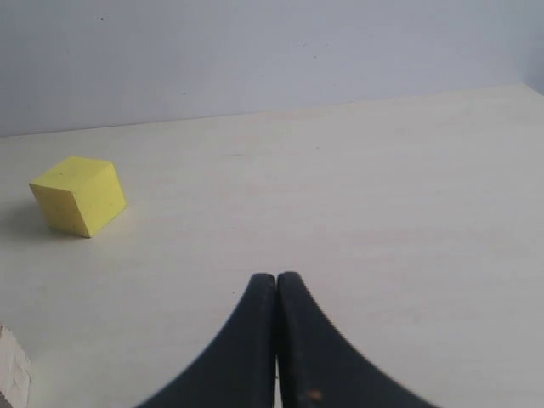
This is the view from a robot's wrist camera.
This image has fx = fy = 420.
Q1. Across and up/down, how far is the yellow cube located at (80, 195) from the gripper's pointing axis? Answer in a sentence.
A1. The sideways and vertical offset from the gripper's axis to the yellow cube located at (80, 195) is 18.9 cm to the left and 8.2 cm down.

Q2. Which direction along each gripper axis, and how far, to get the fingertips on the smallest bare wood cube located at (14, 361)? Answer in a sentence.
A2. The fingertips will meet the smallest bare wood cube located at (14, 361) after a gripper-frame move of 17.9 cm to the left, 14.3 cm down and 13.4 cm forward.

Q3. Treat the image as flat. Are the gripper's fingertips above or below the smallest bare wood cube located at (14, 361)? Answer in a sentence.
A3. In the image, the gripper's fingertips are above the smallest bare wood cube located at (14, 361).

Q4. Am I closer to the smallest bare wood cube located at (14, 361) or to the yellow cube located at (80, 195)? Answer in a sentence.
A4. Relative to the fingertips, the closer of the smallest bare wood cube located at (14, 361) and the yellow cube located at (80, 195) is the smallest bare wood cube.

